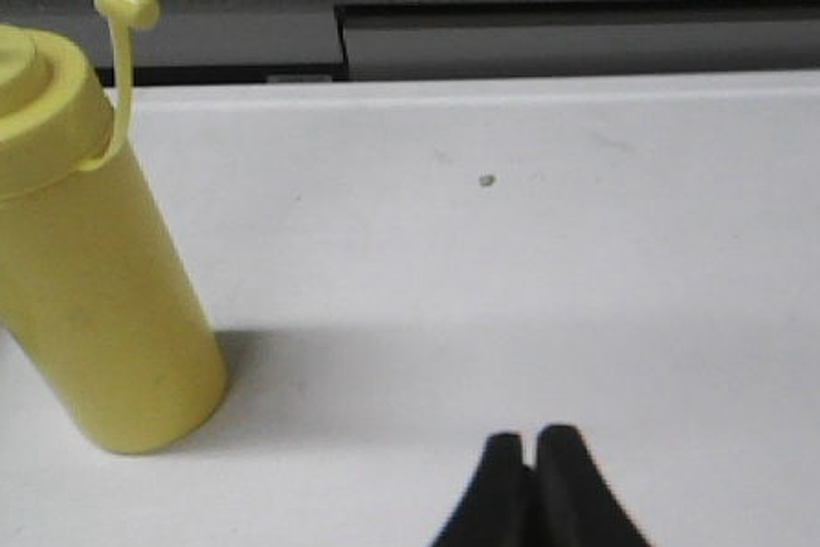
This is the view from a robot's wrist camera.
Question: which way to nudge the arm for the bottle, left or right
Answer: Left

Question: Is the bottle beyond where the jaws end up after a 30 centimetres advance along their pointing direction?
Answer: No

